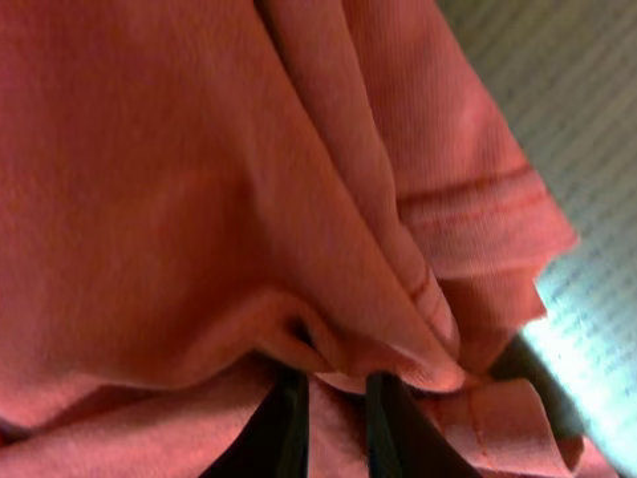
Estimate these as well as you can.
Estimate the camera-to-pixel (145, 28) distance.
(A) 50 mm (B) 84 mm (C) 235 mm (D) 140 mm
(B)

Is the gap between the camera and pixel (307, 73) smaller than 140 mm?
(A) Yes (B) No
(A)

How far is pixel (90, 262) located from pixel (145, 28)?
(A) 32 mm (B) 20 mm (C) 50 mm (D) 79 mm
(C)

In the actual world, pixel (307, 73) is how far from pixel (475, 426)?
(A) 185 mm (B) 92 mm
(B)

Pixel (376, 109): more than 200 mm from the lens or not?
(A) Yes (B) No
(B)

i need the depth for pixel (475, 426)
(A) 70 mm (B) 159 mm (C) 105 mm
(C)

